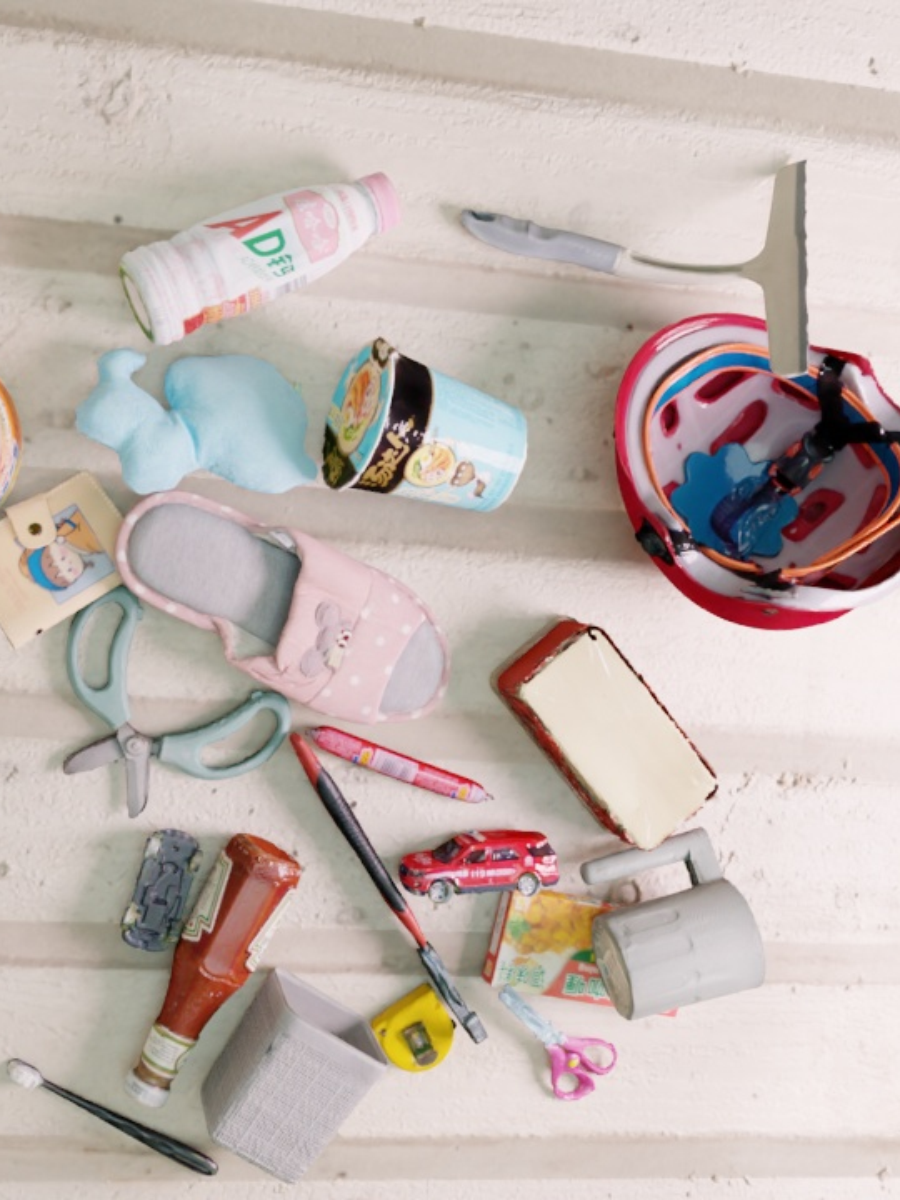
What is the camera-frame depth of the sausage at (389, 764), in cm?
113.9
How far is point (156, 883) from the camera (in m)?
1.091
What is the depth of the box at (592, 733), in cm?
113.4
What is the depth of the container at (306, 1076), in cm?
111.4
